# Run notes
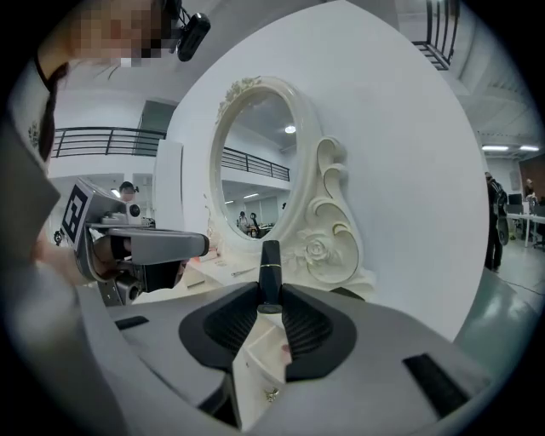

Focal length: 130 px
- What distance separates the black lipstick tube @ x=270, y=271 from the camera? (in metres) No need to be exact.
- 0.11 m
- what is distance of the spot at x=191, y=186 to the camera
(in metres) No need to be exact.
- 0.88 m
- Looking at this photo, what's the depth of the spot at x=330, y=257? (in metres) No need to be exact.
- 0.23 m
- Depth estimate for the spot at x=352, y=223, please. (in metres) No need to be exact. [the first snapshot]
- 0.22 m
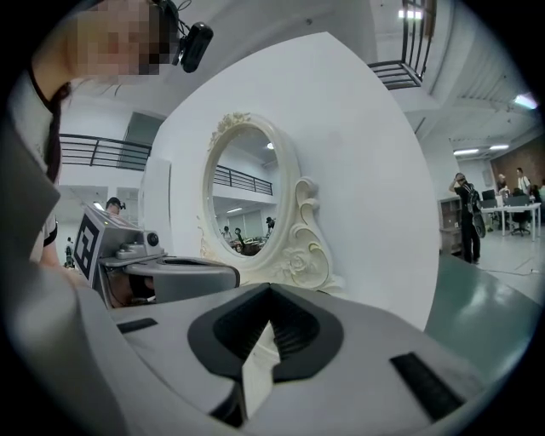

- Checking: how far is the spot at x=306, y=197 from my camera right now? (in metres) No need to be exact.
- 0.34 m
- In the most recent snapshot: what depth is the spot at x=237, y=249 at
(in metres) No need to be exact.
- 0.54 m
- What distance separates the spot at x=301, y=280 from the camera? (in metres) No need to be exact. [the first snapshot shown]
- 0.29 m
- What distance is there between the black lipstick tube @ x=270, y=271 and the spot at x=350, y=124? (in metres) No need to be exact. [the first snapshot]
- 0.32 m
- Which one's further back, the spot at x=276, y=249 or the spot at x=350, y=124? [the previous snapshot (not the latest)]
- the spot at x=350, y=124
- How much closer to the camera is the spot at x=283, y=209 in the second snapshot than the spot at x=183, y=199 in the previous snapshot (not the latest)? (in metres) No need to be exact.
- 0.68 m
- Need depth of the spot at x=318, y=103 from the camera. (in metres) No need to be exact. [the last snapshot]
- 0.33 m
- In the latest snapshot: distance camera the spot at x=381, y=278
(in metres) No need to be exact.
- 0.26 m
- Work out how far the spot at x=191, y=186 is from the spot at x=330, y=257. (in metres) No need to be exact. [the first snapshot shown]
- 1.03 m
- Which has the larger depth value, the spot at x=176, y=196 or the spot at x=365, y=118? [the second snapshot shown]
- the spot at x=176, y=196
